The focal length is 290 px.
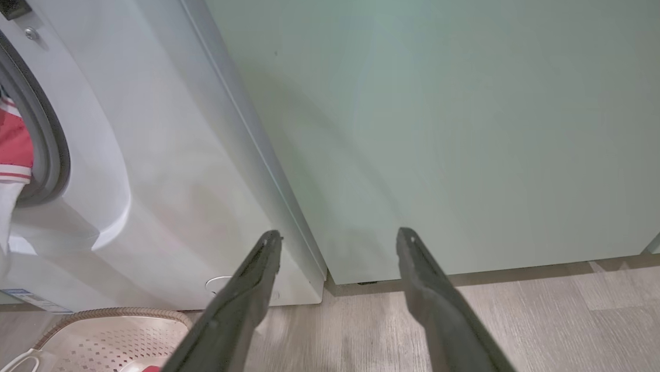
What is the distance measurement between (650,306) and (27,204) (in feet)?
2.827

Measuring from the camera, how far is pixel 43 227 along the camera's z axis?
37.7 centimetres

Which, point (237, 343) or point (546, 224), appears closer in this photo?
point (237, 343)

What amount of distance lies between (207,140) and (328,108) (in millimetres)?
104

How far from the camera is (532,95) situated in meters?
0.201

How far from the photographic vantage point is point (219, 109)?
0.740ft

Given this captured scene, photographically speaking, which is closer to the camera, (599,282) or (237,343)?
(237,343)

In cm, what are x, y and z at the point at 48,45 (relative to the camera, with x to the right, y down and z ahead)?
(-20.7, -10.3, 20.2)

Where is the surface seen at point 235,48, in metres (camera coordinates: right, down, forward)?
(-0.062, -0.089, 0.186)

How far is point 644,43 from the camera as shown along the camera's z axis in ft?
0.563

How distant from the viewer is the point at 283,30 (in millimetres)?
178

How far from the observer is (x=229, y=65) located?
20.9cm

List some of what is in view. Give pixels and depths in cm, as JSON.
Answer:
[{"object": "washing machine", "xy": [167, 156], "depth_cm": 24.9}, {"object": "wood-look floor", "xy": [546, 332], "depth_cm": 38.8}, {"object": "pale green cabinet", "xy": [459, 127], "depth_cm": 22.3}, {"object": "basket", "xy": [109, 315], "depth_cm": 40.1}, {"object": "grey seal", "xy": [41, 127], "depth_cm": 25.5}]

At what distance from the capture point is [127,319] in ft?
1.301

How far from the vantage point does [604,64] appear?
183mm

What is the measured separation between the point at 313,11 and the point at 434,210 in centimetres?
21.6

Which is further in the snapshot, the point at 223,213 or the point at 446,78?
the point at 223,213

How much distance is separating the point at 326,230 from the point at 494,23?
0.791ft
